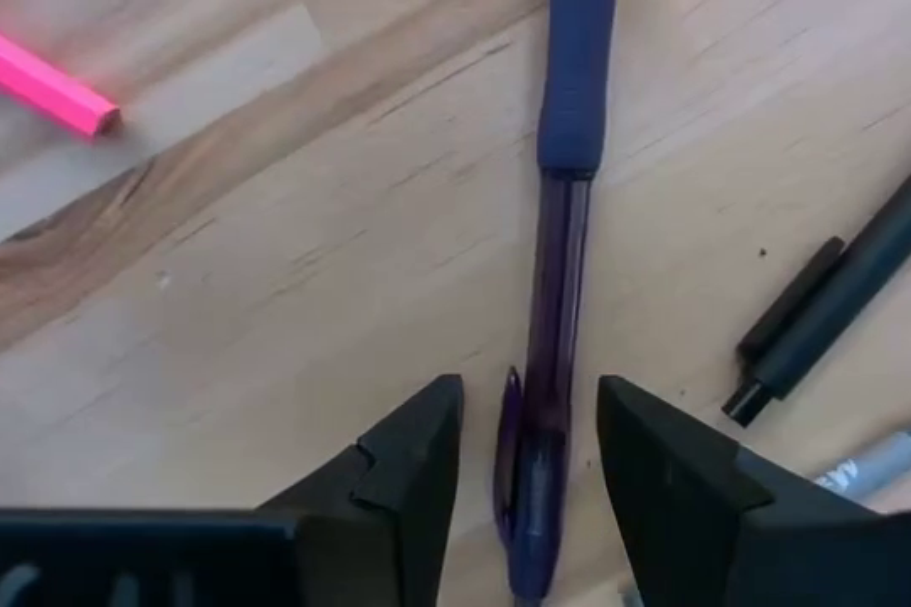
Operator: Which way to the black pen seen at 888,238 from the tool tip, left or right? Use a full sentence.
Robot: Relative to the gripper, the black pen seen at 888,238 is on the right.
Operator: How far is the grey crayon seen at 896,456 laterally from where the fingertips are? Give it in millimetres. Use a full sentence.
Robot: I need to move sideways to line up with the grey crayon seen at 896,456, and the move is 74mm right.
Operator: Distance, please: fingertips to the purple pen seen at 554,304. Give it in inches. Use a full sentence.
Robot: The purple pen seen at 554,304 is located 1.0in from the end effector's fingertips.
